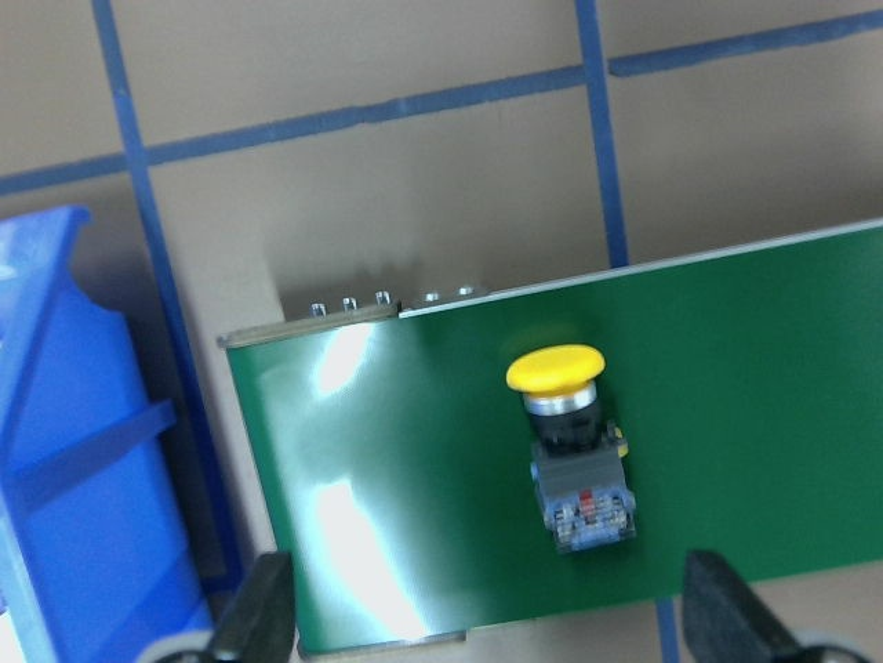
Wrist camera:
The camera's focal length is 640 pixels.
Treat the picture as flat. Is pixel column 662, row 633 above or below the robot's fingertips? Pixel column 662, row 633 appears below the robot's fingertips in the picture.
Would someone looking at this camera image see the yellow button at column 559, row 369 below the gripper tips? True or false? False.
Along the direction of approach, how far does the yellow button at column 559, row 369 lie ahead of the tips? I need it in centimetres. Close to 11.1 cm.
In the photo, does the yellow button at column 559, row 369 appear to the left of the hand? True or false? False.
